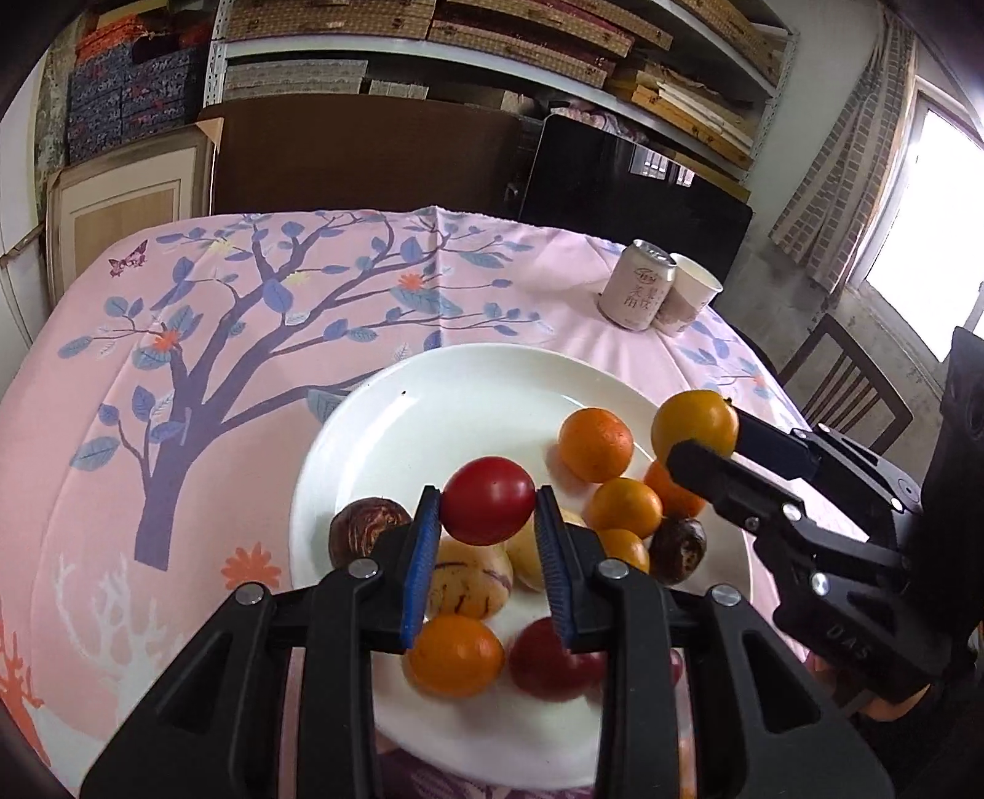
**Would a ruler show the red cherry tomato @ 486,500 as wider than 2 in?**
no

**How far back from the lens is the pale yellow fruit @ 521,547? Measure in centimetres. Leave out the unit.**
15.7

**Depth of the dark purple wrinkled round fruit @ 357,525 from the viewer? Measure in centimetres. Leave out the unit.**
14.4

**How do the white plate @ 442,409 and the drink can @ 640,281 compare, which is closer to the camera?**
white plate

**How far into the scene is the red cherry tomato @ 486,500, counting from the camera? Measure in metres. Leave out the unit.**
0.112

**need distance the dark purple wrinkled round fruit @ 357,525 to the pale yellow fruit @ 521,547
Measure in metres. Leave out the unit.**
0.071

